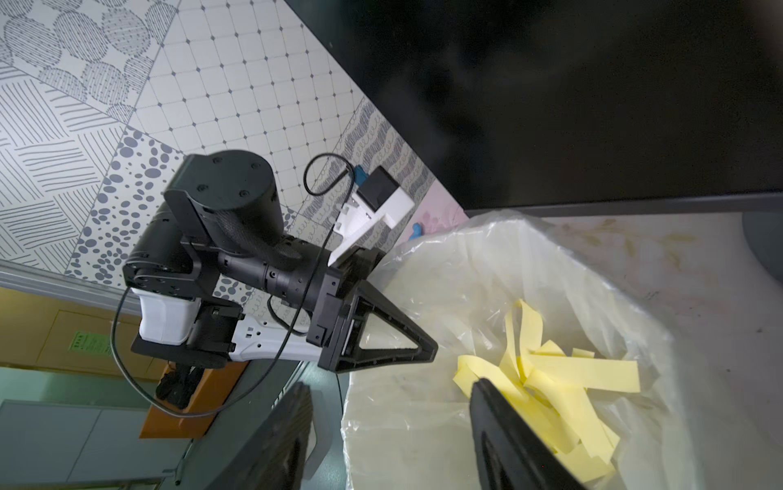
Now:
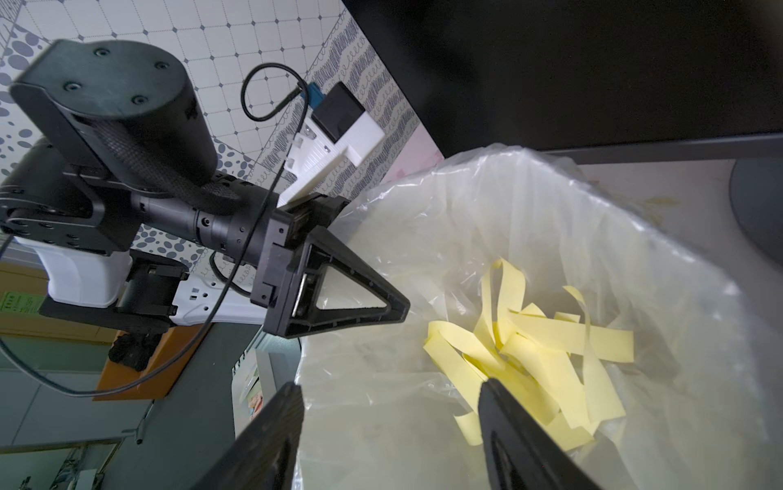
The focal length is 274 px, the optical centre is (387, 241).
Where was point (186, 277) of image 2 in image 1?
[243, 317]
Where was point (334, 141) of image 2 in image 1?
[374, 210]
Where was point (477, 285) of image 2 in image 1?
[501, 322]
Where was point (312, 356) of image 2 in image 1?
[358, 385]
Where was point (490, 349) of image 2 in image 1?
[514, 382]
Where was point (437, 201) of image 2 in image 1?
[459, 255]
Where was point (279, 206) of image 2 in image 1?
[331, 263]
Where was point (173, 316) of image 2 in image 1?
[231, 352]
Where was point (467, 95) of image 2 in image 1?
[479, 164]
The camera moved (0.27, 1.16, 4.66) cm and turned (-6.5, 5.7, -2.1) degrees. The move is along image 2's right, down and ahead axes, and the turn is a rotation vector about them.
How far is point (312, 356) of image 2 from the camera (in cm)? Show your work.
Same point in image 1: (358, 385)
Lens distortion: small, but non-square pixels can throw off triangulation
Estimated depth ≈ 20.6 cm
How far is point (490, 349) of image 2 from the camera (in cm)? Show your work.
Same point in image 1: (514, 382)
Lens distortion: small, but non-square pixels can throw off triangulation
Estimated depth ≈ 22.3 cm
